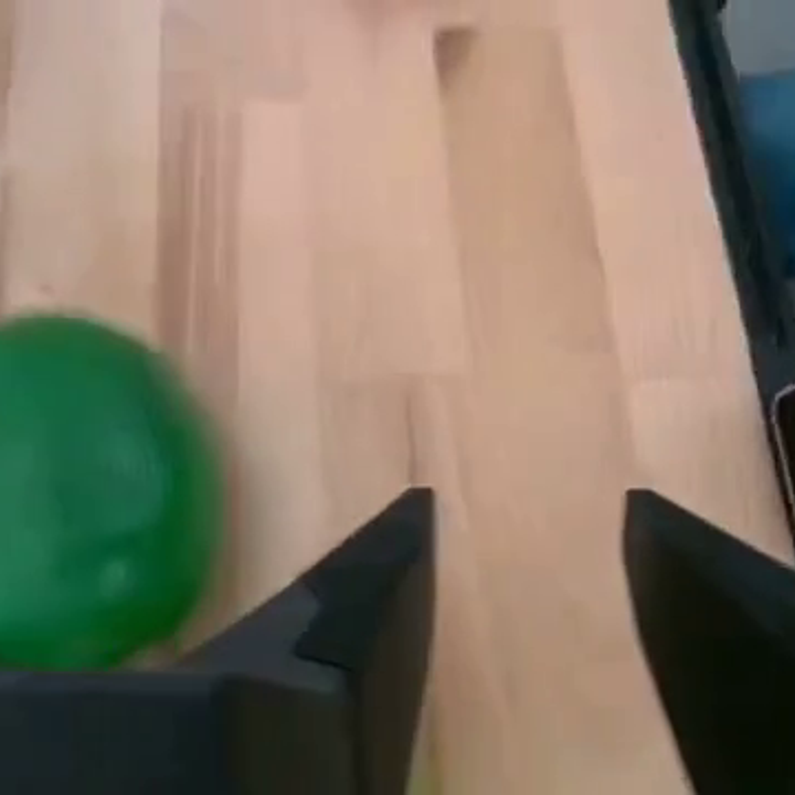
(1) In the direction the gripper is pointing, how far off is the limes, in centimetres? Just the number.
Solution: 2.9
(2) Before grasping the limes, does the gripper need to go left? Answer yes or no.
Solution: Yes
